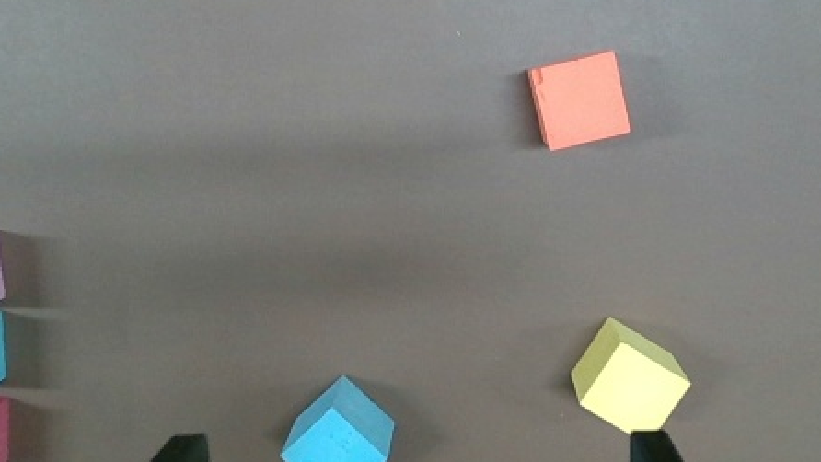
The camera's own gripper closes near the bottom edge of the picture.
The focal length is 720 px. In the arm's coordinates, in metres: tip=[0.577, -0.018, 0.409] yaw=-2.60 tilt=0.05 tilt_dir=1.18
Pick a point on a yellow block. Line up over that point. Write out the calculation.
Yellow block: pixel (626, 380)
Spot straight below the gripper: (472, 180)
Error right in the image ≈ 0.116 m
Error up in the image ≈ -0.145 m
Image right, in the arm's axes = (cos(yaw), sin(yaw)) = (cos(-2.60), sin(-2.60)) = (-0.857, -0.516)
Image up, in the arm's axes = (-sin(yaw), cos(yaw)) = (0.516, -0.857)
Move = error right × image right + error up × image up = 0.116 × (-0.857, -0.516) + (-0.145) × (0.516, -0.857) = (-0.174, 0.064) m
New position = tip + move = (0.577, -0.018) + (-0.174, 0.064) = (0.403, 0.046) m
Length of the move = √((-0.174)² + 0.064²) = 0.185 m
Already lined up (within 0.02 m)? 0.185 ≥ 0.02, so no
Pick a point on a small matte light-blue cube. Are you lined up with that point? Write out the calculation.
Small matte light-blue cube: pixel (341, 440)
Spot straight below the gripper: (472, 180)
Error right in the image ≈ -0.101 m
Error up in the image ≈ -0.194 m
Image right, in the arm's axes = (cos(yaw), sin(yaw)) = (cos(-2.60), sin(-2.60)) = (-0.857, -0.516)
Image up, in the arm's axes = (-sin(yaw), cos(yaw)) = (0.516, -0.857)
Move = error right × image right + error up × image up = -0.101 × (-0.857, -0.516) + (-0.194) × (0.516, -0.857) = (-0.014, 0.218) m
New position = tip + move = (0.577, -0.018) + (-0.014, 0.218) = (0.563, 0.200) m
Length of the move = √((-0.014)² + 0.218²) = 0.218 m
Lined up (within 0.02 m)? 0.218 ≥ 0.02, so no
